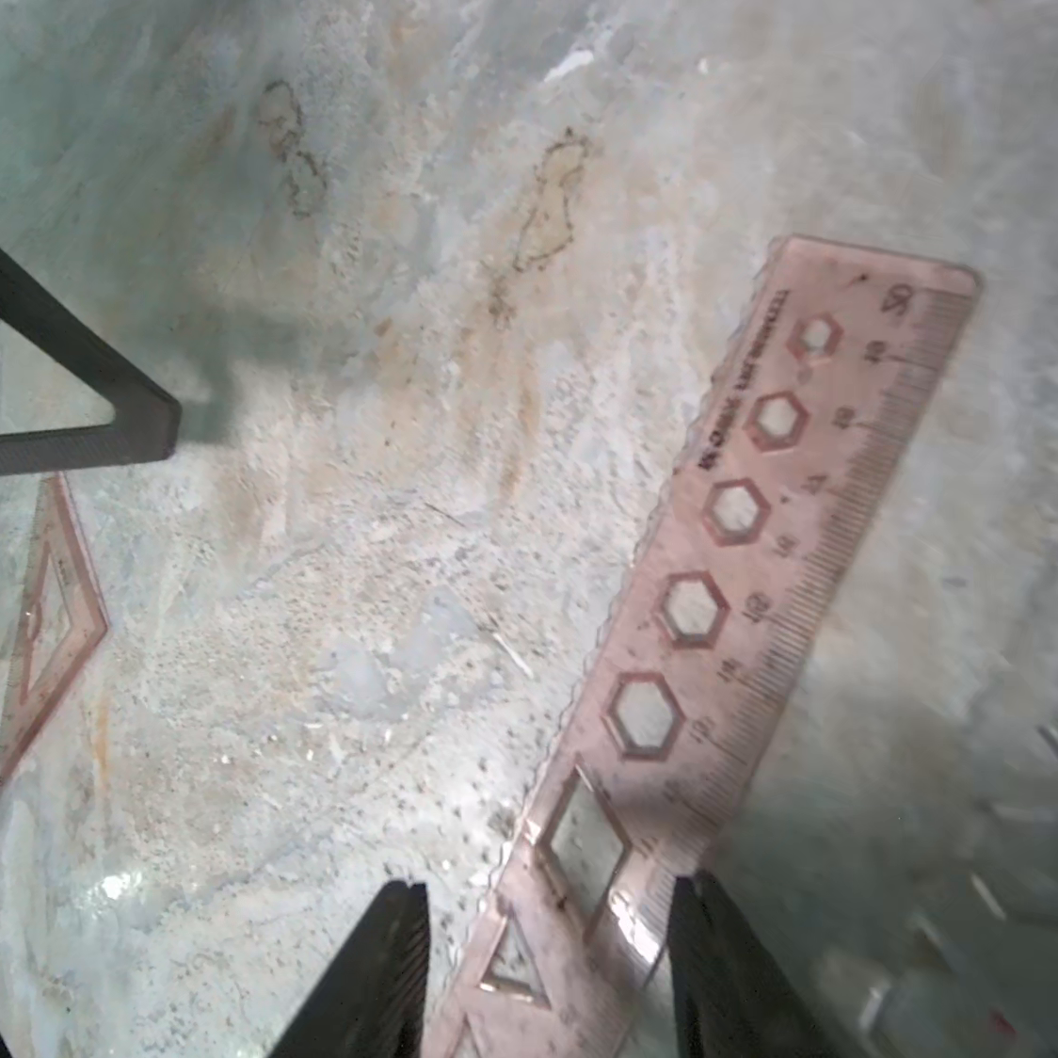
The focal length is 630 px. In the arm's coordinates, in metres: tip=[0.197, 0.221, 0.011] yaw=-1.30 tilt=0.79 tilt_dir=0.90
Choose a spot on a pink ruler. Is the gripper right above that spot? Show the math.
Pink ruler: pixel (771, 590)
Spot straight below the gripper: (588, 880)
Offset right in the image: about 0.032 m
Offset up in the image: about 0.046 m
Image right, in the arm's axes = (cos(yaw), sin(yaw)) = (cos(-1.30), sin(-1.30)) = (0.267, -0.964)
Image up, in the arm's axes = (-sin(yaw), cos(yaw)) = (0.964, 0.267)
Move = offset right * image right + offset up * image up = 0.032 * (0.267, -0.964) + 0.046 * (0.964, 0.267) = (0.053, -0.019) m
New position = tip + move = (0.197, 0.221) + (0.053, -0.019) = (0.250, 0.202) m
Length of the move = sqrt(0.053^2 + (-0.019)^2) = 0.056 m
Lined up (within 0.02 m)? 0.056 >= 0.02, so no
